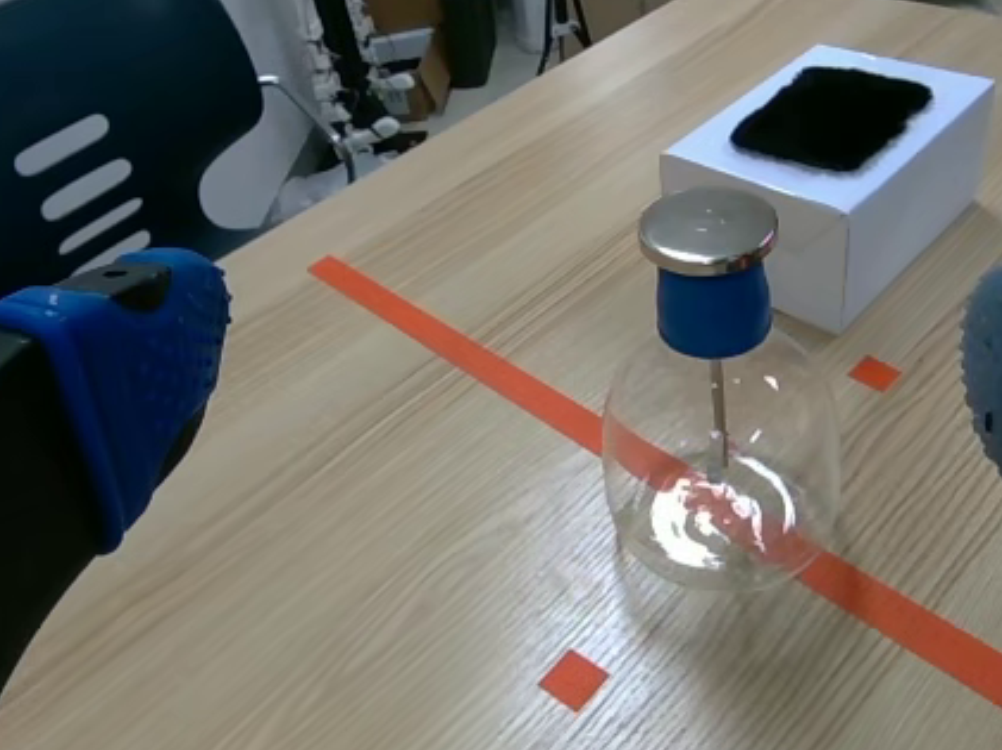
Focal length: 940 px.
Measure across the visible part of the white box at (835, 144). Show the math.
Actual span ~ 12.9 cm
Edge pixels: (771, 77), (929, 242)
Span in the image = sqrt((929 - 771)**2 + (242 - 77)**2) = 228 px
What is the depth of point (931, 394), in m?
0.451
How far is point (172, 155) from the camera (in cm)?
110.4
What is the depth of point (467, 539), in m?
0.425
